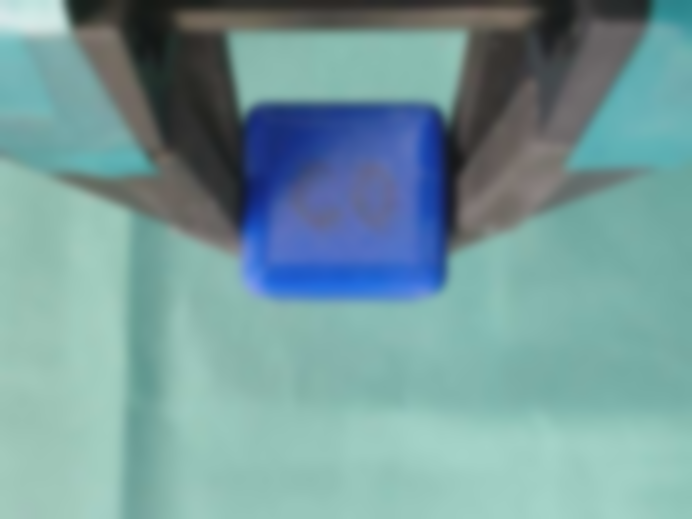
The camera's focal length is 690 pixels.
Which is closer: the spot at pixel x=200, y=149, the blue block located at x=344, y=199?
The spot at pixel x=200, y=149 is nearer.
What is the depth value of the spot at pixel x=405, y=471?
About 0.273 metres from the camera.
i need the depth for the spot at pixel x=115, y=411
Somewhere near 0.276 metres.
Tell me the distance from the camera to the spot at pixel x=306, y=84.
Depth: 0.270 metres.
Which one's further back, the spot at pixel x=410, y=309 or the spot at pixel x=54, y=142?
The spot at pixel x=410, y=309 is more distant.
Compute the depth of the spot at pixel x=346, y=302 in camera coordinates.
I'd say 0.273 metres.
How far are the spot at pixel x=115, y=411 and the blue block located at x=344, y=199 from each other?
roughly 0.186 metres
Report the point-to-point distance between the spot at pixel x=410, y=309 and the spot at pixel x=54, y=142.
Looks like 0.192 metres.
